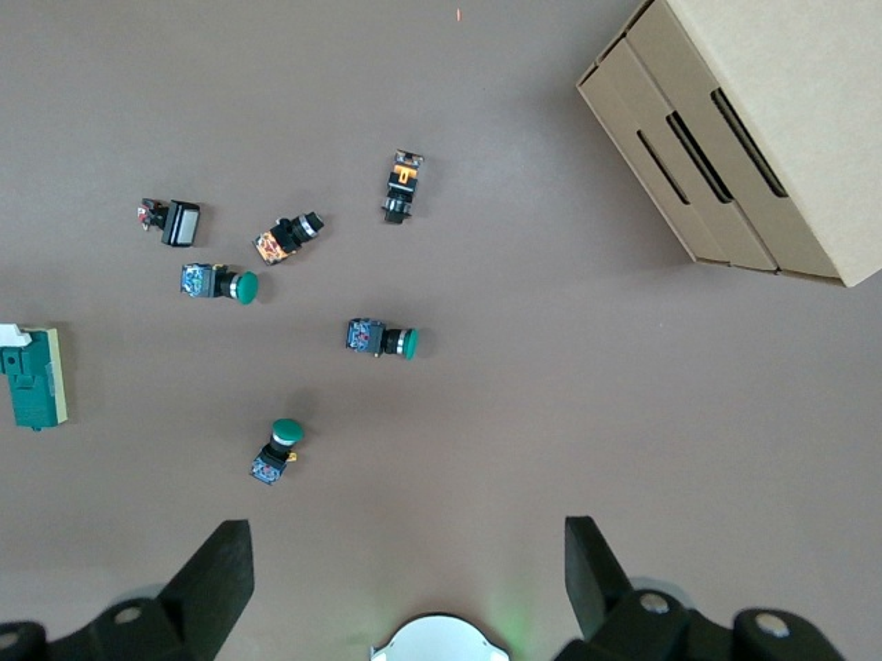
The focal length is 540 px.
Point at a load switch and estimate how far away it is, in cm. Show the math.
Pixel: (35, 376)
Endpoints: (26, 328), (39, 430)
Span in pixels = √((39 − 26)² + (430 − 328)²) = 103 px
Physical span ≈ 12.7 cm
Distance = focal length × physical span ÷ span in pixels = 540 × 12.7 ÷ 103 = 66.6 cm
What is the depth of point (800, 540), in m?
0.679
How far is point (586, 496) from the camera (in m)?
0.675
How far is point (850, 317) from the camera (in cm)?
62.0
